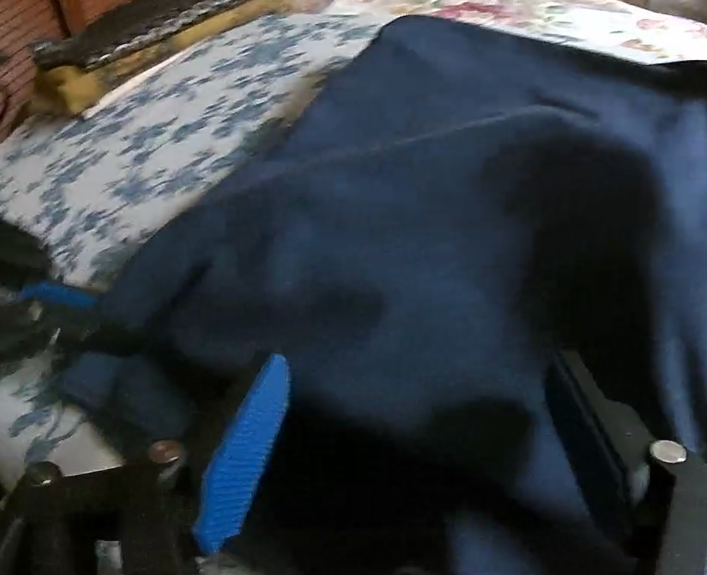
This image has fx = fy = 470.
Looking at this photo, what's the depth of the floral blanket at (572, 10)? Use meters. 1.041 metres
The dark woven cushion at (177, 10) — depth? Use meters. 0.388 metres
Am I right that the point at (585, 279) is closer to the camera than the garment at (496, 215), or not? yes
